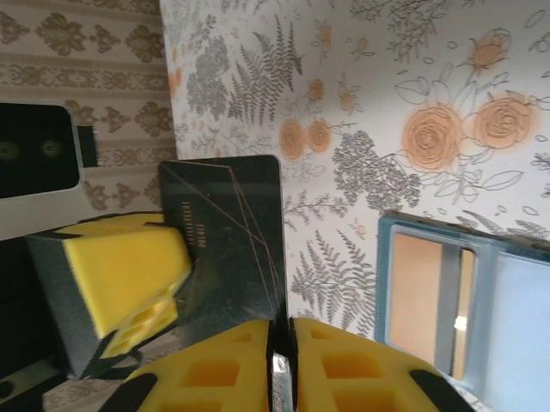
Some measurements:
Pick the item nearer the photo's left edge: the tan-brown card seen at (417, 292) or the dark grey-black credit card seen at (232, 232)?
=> the dark grey-black credit card
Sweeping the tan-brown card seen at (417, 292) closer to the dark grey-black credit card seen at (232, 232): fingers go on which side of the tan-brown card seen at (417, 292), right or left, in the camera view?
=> right
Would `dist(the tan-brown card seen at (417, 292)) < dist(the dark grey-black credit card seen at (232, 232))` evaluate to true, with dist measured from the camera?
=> no
